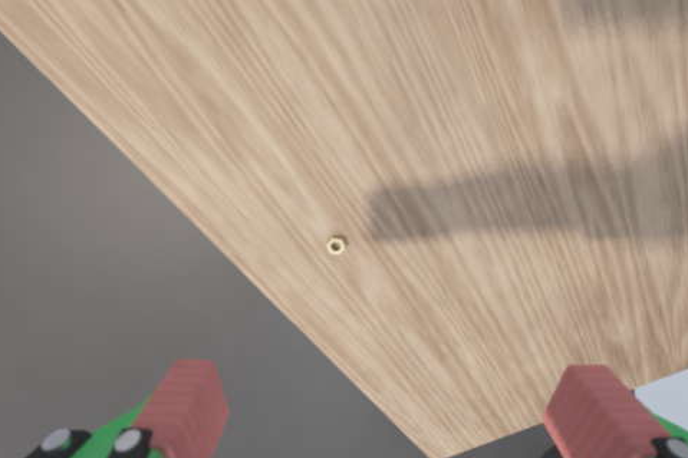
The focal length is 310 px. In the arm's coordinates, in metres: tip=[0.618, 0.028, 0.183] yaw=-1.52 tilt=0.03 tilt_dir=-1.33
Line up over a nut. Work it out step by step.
Nut: at (332, 249)
Spot straight below the gripper: (364, 240)
Gap right in the picture ≈ -0.019 m
Gap up in the picture ≈ -0.004 m
Picture right, in the arm's axes = (cos(yaw), sin(yaw)) = (cos(-1.52), sin(-1.52)) = (0.051, -0.999)
Picture up, in the arm's axes = (-sin(yaw), cos(yaw)) = (0.999, 0.051)
Move = gap right * picture right + gap up * picture up = -0.019 * (0.051, -0.999) + (-0.004) * (0.999, 0.051) = (-0.005, 0.019) m
New position = tip + move = (0.618, 0.028) + (-0.005, 0.019) = (0.613, 0.047) m
Distance to move = sqrt((-0.005)^2 + 0.019^2) = 0.01965 m
Lined up already (within 0.02 m)? 0.01965 < 0.02, so yes
